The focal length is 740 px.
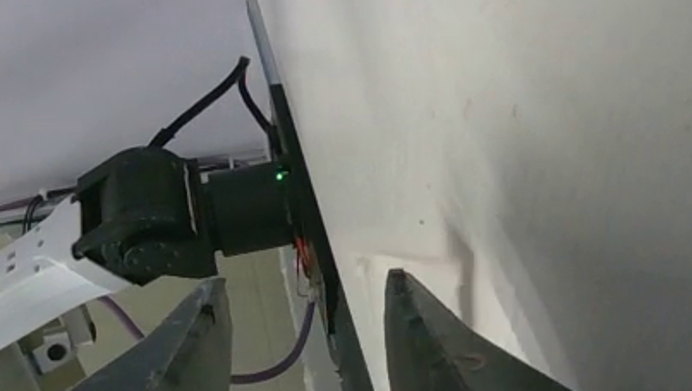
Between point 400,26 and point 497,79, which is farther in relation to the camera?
point 400,26

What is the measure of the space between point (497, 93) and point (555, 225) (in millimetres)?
28

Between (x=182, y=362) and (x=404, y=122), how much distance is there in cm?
12.5

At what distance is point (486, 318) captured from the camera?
0.163m

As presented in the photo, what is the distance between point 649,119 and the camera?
86 millimetres

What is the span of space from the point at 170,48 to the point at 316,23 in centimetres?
51.5

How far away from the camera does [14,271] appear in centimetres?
51.5

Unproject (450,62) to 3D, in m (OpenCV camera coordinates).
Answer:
(0.021, -0.028, 0.156)

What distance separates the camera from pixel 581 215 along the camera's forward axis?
0.355ft

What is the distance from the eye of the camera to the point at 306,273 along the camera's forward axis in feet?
1.795

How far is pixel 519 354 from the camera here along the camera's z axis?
0.481 feet

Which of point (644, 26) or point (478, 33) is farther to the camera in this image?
point (478, 33)

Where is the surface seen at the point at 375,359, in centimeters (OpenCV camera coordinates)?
(1.2, 7.6, 34.4)

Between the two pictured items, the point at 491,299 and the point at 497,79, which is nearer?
the point at 497,79

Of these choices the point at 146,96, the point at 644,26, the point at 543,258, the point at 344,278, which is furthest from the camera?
the point at 146,96

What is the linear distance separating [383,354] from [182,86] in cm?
59.6

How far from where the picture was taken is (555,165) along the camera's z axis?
0.372ft

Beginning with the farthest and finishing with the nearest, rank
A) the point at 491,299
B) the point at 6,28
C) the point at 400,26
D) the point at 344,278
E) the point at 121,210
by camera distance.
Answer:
1. the point at 6,28
2. the point at 121,210
3. the point at 344,278
4. the point at 400,26
5. the point at 491,299

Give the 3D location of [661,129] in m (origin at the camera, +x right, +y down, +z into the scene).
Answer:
(0.035, -0.008, 0.084)

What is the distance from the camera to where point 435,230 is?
0.192 meters

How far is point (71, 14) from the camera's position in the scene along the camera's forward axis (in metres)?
0.735

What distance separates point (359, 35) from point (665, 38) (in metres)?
0.168

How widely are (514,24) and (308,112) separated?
12.16 inches
